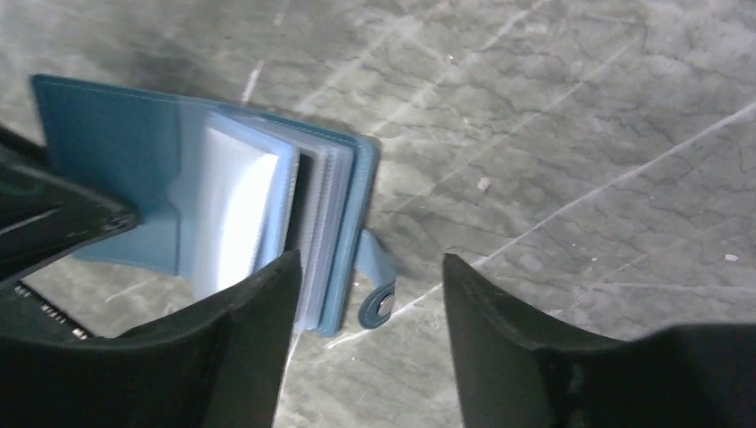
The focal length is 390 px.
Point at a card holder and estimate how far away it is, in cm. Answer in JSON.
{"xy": [213, 162], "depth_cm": 17.4}
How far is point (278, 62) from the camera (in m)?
0.177
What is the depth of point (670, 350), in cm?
3.4
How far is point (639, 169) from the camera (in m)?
0.150
